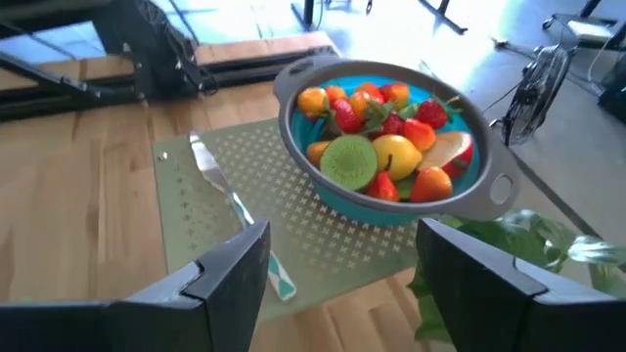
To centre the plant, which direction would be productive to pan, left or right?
right

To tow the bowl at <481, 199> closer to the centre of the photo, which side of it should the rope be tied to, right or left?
left

